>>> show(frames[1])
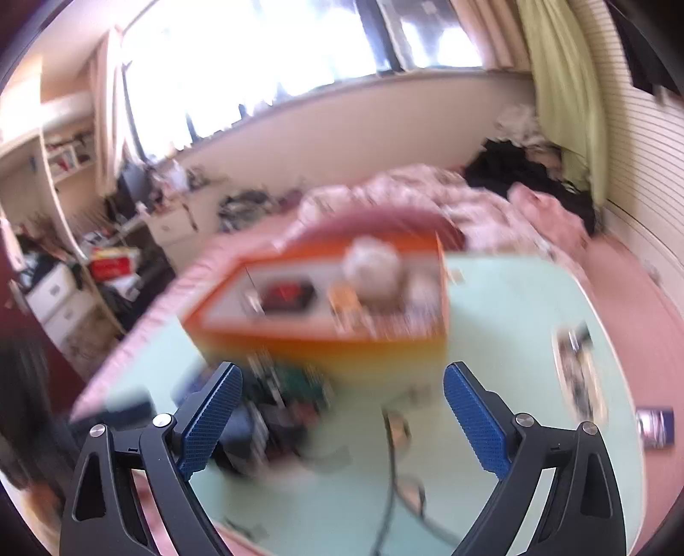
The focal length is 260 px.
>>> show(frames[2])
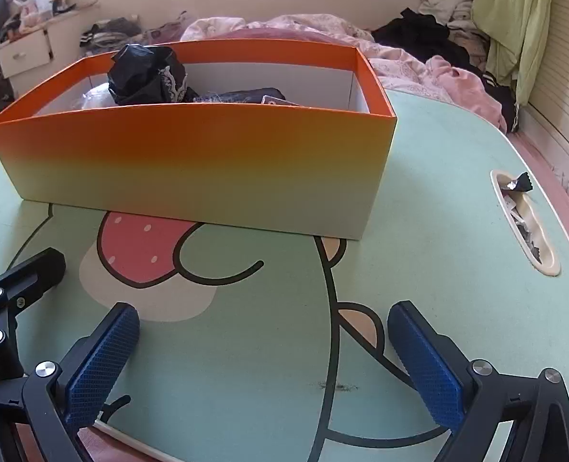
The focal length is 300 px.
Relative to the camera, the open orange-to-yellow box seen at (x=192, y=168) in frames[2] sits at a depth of 5 inches.
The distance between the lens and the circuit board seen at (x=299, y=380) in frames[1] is 7 inches.
